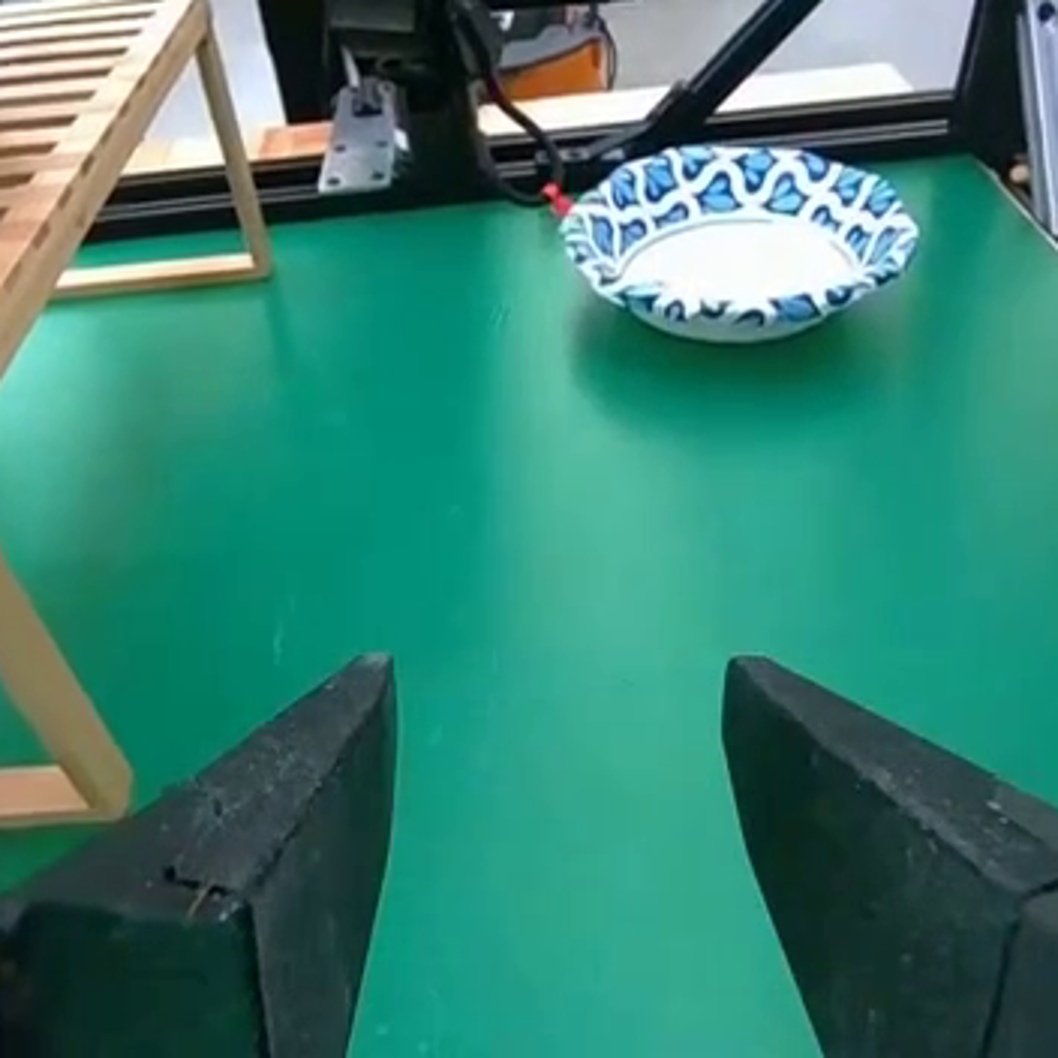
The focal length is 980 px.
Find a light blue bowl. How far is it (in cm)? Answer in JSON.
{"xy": [737, 241], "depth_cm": 57.6}
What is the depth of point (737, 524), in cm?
41.9
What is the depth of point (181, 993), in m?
0.049
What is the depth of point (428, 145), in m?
0.649
